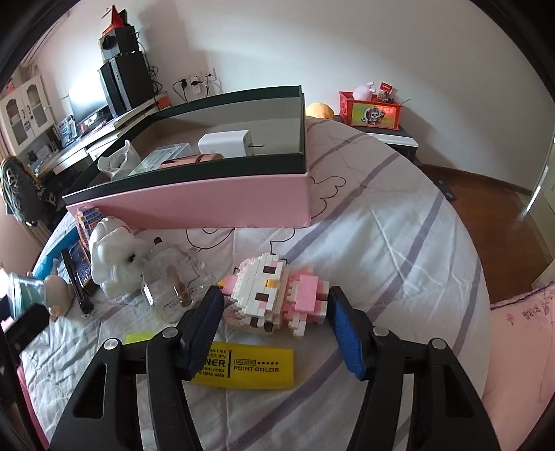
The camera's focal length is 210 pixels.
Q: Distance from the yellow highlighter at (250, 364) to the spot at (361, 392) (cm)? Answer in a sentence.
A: The straight-line distance between the spot at (361, 392) and the yellow highlighter at (250, 364) is 5.8 cm.
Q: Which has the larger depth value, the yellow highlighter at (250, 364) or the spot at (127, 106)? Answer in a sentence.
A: Of the yellow highlighter at (250, 364) and the spot at (127, 106), the one sitting further away is the spot at (127, 106).
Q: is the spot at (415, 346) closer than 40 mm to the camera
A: no
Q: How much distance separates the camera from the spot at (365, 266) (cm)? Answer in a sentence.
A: The distance from the camera to the spot at (365, 266) is 12.5 cm.
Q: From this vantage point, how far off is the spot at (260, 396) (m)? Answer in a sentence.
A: From the lens, the spot at (260, 396) is about 0.085 m away.
